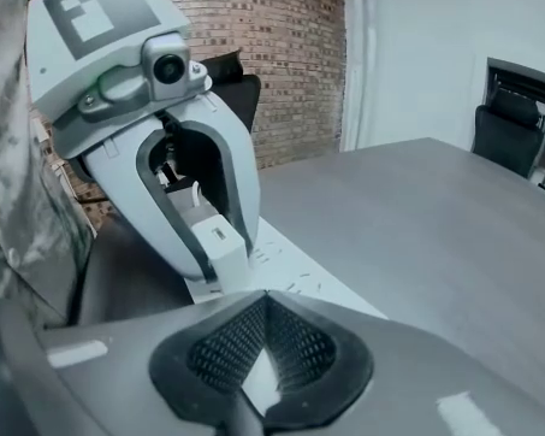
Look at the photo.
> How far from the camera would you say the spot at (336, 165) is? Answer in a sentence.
The spot at (336, 165) is at a depth of 34.2 centimetres.
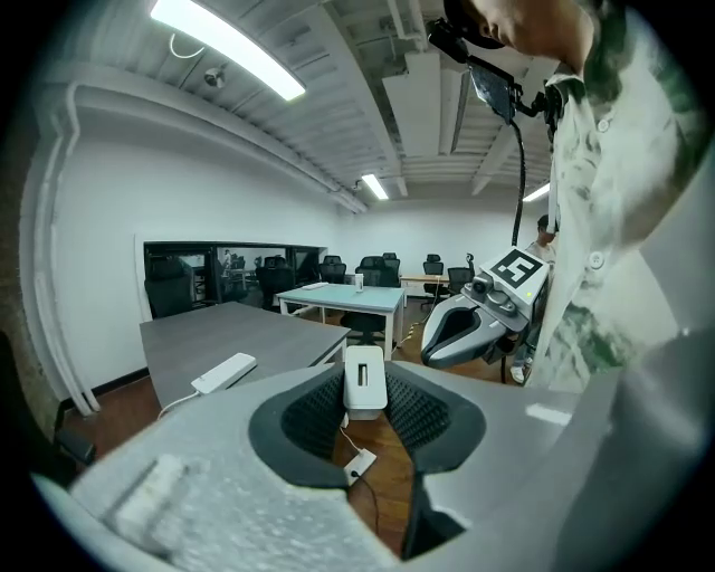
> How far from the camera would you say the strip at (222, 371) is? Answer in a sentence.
The strip at (222, 371) is at a depth of 39.3 centimetres.
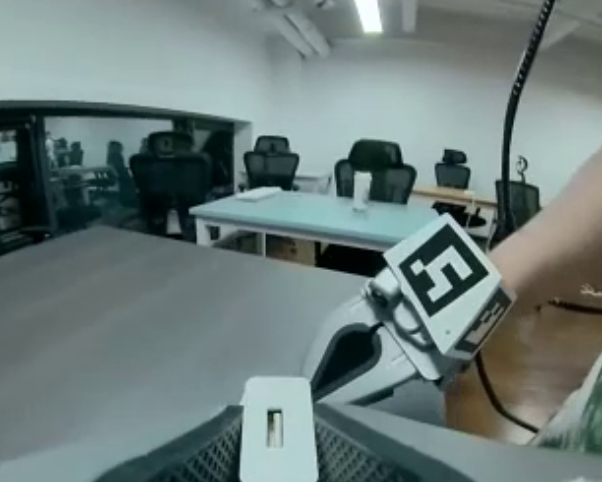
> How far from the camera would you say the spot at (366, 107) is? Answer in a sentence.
The spot at (366, 107) is at a depth of 359.3 centimetres.
